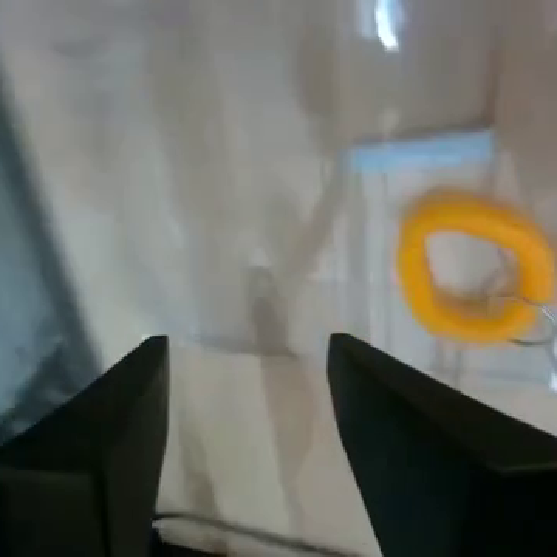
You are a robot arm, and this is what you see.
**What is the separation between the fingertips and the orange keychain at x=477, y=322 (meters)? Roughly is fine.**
I estimate 0.12 metres.

